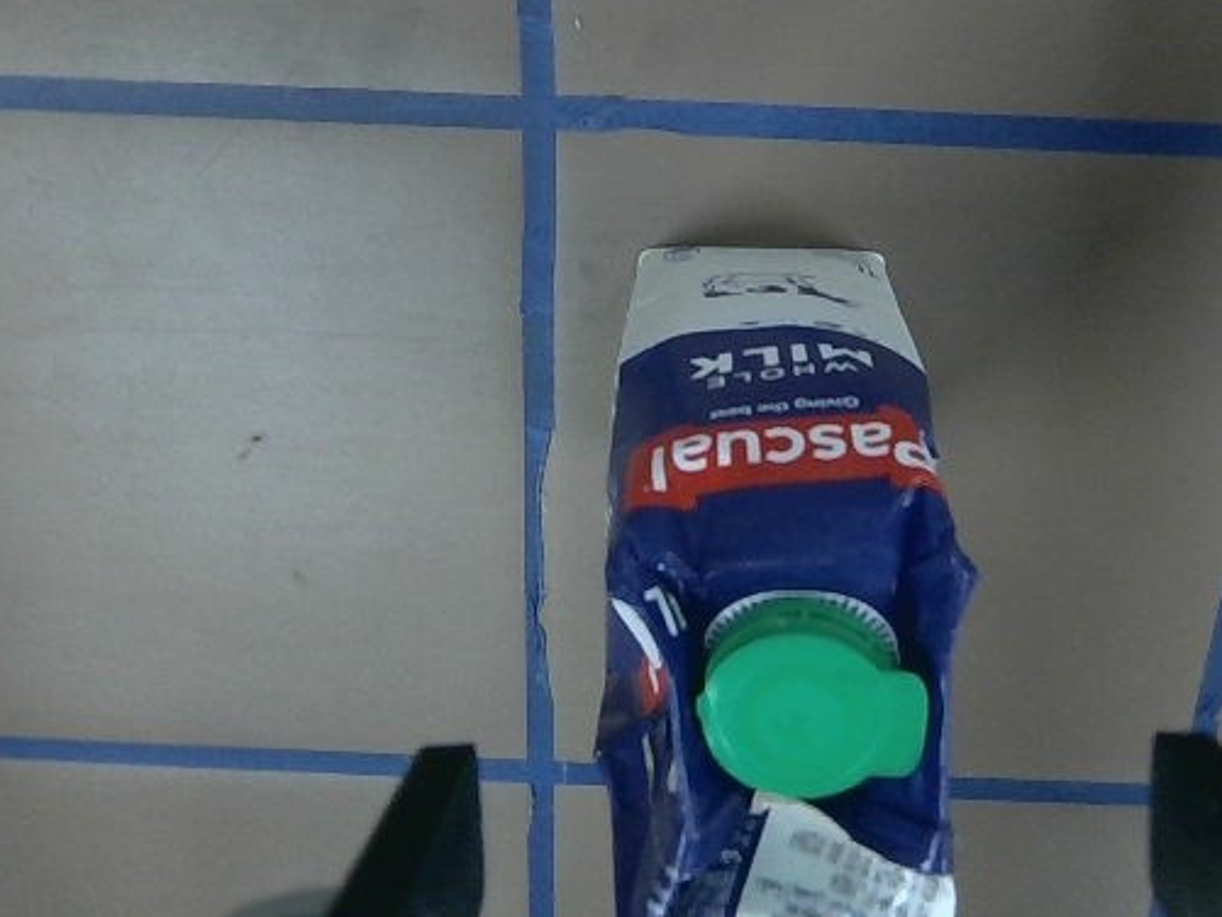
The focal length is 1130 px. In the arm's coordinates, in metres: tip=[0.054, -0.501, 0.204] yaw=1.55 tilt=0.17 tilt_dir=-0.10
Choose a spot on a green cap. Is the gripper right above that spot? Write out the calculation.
Green cap: at (811, 718)
Spot straight below the gripper: (802, 700)
Gap right in the image ≈ 0.001 m
Gap up in the image ≈ -0.003 m
Image right, in the arm's axes = (cos(yaw), sin(yaw)) = (cos(1.55), sin(1.55)) = (0.021, 1.000)
Image up, in the arm's axes = (-sin(yaw), cos(yaw)) = (-1.000, 0.021)
Move = gap right · image right + gap up · image up = 0.001 · (0.021, 1.000) + (-0.003) · (-1.000, 0.021) = (0.003, 0.001) m
New position = tip + move = (0.054, -0.501) + (0.003, 0.001) = (0.057, -0.500) m
Length of the move = √(0.003² + 0.001²) = 0.003 m
Lined up (within 0.02 m)? 0.003 < 0.02, so yes
